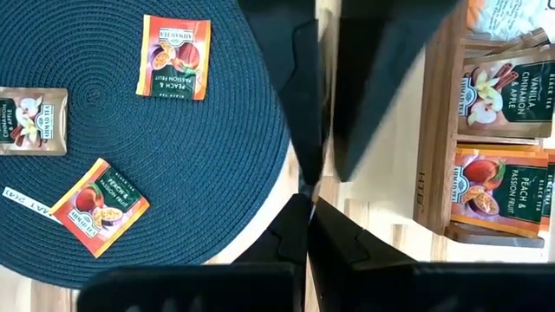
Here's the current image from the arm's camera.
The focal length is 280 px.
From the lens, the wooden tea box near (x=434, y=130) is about 251 millimeters away.
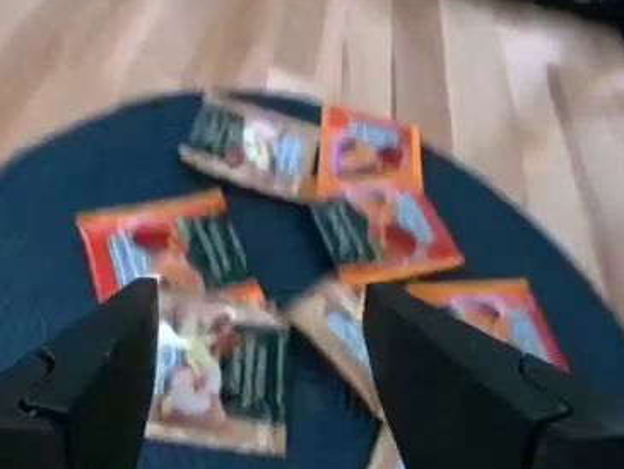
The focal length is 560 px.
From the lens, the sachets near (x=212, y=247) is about 274 millimeters away.
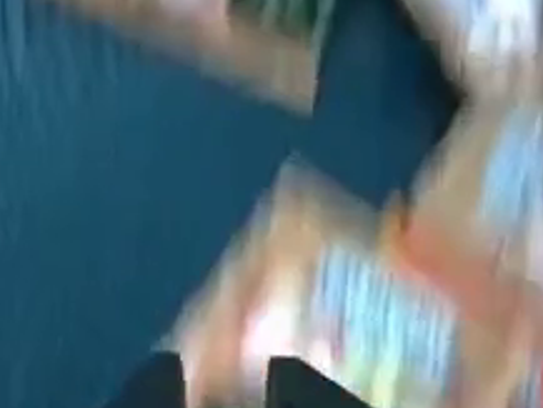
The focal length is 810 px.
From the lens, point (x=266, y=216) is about 185 millimeters away.
